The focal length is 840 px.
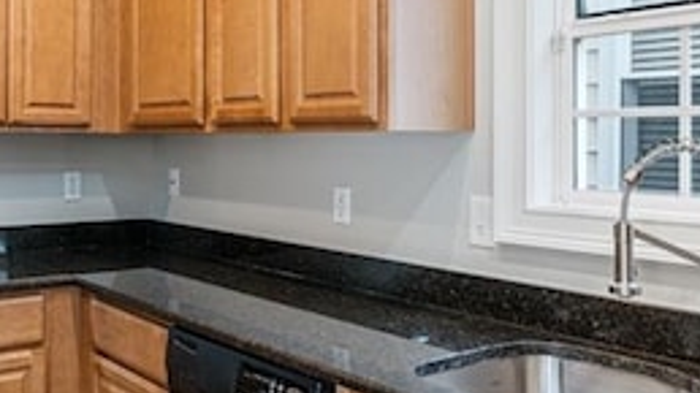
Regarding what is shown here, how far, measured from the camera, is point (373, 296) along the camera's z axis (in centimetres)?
248

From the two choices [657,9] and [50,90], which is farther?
[50,90]

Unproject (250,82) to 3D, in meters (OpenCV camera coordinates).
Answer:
(-0.29, -0.33, 2.41)

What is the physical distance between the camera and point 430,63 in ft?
7.04

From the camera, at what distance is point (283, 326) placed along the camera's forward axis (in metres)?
2.07

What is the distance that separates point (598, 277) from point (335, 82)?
77 cm

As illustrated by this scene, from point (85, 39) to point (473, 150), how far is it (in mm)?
1500

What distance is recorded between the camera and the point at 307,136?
277 cm

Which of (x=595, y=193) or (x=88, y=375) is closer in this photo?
(x=595, y=193)

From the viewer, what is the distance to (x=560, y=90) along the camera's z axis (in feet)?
7.18

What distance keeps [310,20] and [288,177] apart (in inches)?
30.1

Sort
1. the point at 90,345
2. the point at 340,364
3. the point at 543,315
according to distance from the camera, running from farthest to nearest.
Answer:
the point at 90,345 > the point at 543,315 > the point at 340,364

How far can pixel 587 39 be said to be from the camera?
2159 mm

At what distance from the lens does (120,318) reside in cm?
242

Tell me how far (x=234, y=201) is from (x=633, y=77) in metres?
1.48

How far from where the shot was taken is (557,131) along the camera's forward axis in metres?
2.20

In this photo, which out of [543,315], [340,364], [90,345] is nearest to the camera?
[340,364]

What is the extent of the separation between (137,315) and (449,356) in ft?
3.06

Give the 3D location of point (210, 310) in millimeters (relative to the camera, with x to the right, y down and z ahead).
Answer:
(-376, 299, 2210)

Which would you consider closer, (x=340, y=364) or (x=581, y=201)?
(x=340, y=364)

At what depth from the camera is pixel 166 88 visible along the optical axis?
2.75 m

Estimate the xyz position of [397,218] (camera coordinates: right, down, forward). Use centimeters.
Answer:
(12, 6, 248)

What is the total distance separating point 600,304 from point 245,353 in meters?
0.80
